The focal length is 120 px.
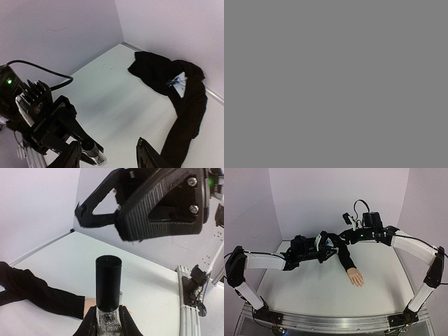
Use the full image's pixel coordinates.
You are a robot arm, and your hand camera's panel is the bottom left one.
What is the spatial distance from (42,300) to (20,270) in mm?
136

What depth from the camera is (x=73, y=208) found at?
2.465ft

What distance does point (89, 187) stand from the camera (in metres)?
0.660

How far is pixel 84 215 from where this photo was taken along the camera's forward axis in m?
0.097

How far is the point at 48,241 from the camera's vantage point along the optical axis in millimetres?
649

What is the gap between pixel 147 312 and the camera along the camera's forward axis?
0.368 m

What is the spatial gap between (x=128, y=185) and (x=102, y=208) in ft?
1.980

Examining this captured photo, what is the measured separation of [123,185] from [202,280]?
0.512 meters

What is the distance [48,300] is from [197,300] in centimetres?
60.9

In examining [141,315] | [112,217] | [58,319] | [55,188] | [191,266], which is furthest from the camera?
[191,266]

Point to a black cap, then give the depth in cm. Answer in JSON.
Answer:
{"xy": [108, 283], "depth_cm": 6.4}

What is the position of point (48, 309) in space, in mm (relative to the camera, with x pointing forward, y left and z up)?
(288, 177, -175)

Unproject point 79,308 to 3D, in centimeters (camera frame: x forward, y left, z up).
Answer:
(30.3, 8.4, -16.8)

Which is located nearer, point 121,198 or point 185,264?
point 121,198

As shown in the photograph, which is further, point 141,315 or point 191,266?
point 191,266

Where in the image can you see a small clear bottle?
(109,321)

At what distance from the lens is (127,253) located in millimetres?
686

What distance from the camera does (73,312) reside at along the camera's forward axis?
29.6 cm

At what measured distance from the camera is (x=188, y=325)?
31.2 centimetres
